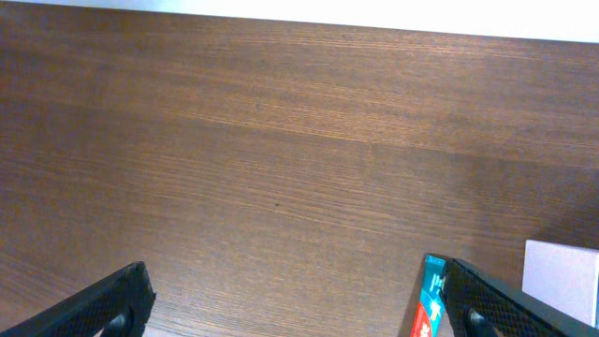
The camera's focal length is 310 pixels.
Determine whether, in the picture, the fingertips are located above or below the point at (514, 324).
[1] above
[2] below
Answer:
[1]
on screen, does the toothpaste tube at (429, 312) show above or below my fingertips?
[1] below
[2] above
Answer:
[1]
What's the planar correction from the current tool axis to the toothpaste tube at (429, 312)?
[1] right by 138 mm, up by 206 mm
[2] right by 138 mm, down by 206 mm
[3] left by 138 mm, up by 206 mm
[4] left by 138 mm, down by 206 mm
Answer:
[2]
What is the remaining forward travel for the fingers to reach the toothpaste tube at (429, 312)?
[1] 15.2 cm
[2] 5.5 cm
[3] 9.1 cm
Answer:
[1]
